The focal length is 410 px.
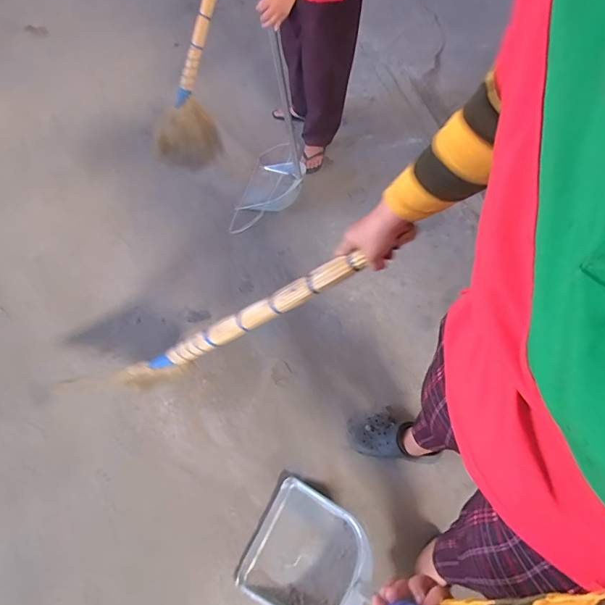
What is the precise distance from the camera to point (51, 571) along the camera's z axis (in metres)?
1.105

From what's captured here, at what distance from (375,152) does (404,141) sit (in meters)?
0.145

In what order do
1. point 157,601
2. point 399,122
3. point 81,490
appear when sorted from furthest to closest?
point 399,122 → point 81,490 → point 157,601

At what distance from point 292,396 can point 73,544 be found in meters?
0.709

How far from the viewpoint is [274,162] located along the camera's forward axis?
1.795 metres

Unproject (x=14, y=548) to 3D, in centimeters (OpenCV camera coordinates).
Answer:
(-77.1, 65.8, 112.9)

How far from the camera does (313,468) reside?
3.949 ft

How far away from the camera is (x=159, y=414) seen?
128.6 cm

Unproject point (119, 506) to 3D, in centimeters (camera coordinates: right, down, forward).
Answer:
(-51.5, 57.1, 117.7)

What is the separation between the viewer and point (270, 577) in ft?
3.517

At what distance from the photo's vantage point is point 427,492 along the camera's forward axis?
1.170 meters

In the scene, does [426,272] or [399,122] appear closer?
[426,272]

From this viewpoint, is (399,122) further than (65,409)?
Yes

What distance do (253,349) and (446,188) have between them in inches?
38.53

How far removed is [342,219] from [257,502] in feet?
3.330

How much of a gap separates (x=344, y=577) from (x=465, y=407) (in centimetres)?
84.8

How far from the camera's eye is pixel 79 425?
1.298 metres

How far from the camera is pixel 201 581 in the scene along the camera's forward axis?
3.557 feet

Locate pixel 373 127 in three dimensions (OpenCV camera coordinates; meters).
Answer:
(0.354, -0.870, 1.978)

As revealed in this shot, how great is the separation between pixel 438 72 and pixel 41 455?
2.594 metres

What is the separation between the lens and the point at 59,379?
135.1 cm

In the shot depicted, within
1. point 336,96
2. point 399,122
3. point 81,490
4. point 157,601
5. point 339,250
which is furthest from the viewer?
point 399,122

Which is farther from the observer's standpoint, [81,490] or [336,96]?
[336,96]
